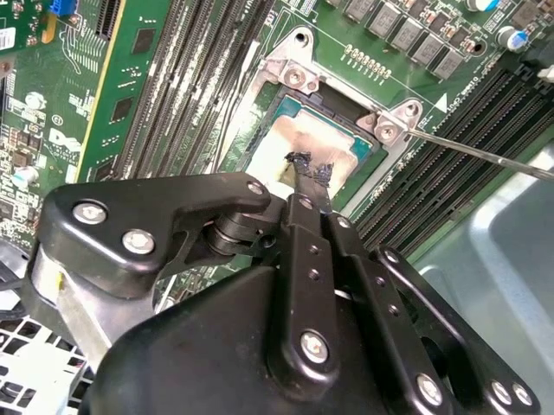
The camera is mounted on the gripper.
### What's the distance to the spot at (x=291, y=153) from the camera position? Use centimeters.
15.6 centimeters

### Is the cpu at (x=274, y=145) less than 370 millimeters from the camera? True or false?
true

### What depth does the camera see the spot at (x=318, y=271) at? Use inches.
3.3 inches

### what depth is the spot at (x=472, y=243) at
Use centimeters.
17.0 centimeters

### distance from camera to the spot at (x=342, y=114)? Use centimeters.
15.0 centimeters

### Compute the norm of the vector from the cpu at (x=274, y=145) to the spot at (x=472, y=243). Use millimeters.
110 millimeters

